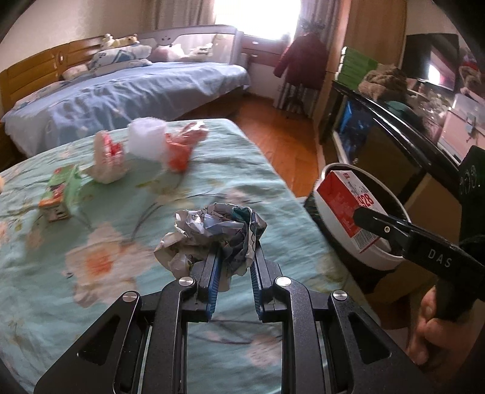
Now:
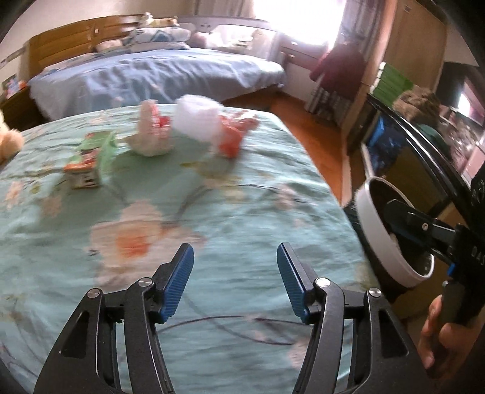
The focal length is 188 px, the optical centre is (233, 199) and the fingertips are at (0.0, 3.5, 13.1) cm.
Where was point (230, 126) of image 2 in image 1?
[174, 143]
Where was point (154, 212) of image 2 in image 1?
[114, 233]
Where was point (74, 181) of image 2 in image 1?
[48, 216]
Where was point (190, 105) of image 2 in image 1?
[139, 128]
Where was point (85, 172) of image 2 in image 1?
[55, 206]
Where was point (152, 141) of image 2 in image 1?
[107, 169]
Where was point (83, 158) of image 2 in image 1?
[53, 194]
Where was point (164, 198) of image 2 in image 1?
[121, 219]
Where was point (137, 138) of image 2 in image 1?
[94, 168]
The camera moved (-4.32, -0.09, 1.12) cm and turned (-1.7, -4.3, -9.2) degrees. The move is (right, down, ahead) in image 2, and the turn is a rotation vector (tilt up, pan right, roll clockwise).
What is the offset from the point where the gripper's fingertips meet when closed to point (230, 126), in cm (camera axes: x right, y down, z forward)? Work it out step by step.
Match in image 1: (174, 143)
Lens distortion: too large to triangulate
Depth by eye ≈ 22.4 cm
Right of the camera ≈ -0.4 cm
Down from the camera ≈ -9.1 cm
From the fingertips = (right, down, depth) - fingertips = (-0.4, -9.1, 22.4) - (0.0, 3.5, 13.1) = (-0.4, -12.6, 9.3) cm
Would closing now pinch that exact spot? no
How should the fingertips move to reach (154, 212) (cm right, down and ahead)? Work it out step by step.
Match in image 1: (114, 233)
Lens distortion: too large to triangulate
Depth by eye ≈ 17.2 cm
Right of the camera ≈ -7.8 cm
Down from the camera ≈ 1.3 cm
From the fingertips = (right, down, depth) - fingertips = (-7.8, 1.3, 17.2) - (0.0, 3.5, 13.1) = (-7.8, -2.2, 4.1) cm
Would closing now pinch that exact spot? no
